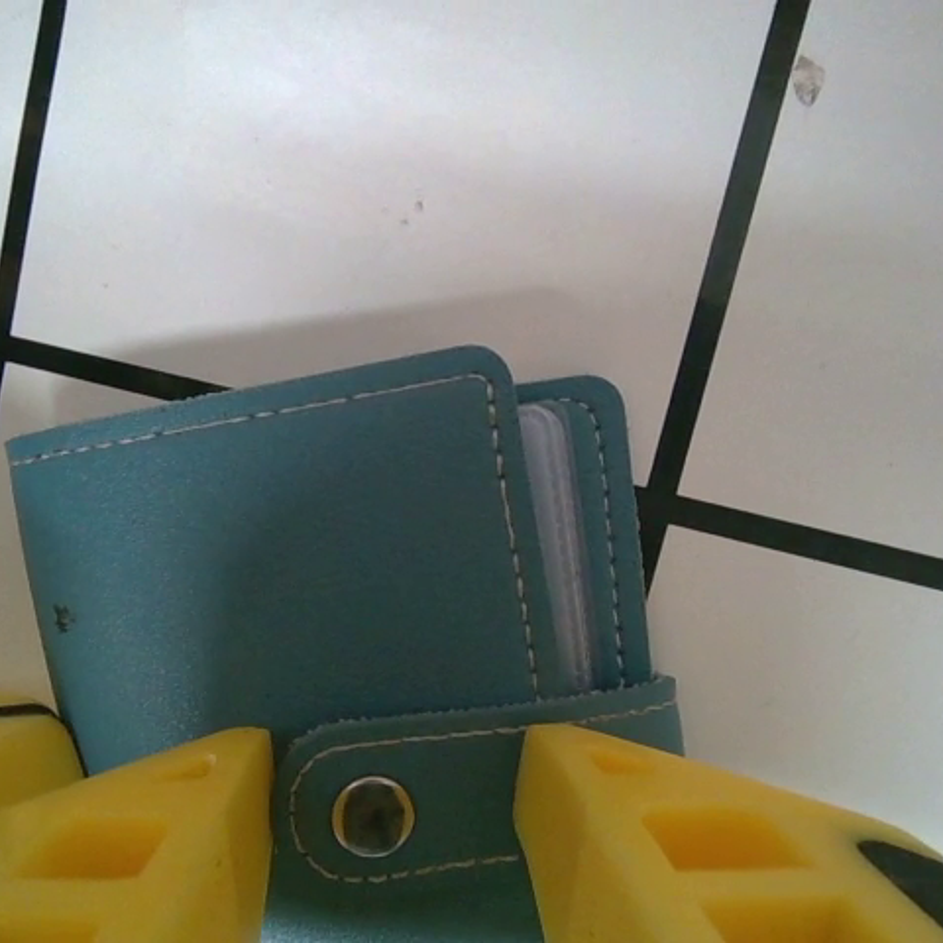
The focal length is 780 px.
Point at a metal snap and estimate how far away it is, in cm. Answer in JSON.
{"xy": [372, 814], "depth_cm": 9.1}
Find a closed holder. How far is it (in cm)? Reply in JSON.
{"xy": [291, 570], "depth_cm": 9.2}
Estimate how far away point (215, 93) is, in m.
0.109
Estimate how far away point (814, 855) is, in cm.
6.1
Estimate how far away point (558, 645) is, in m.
0.093
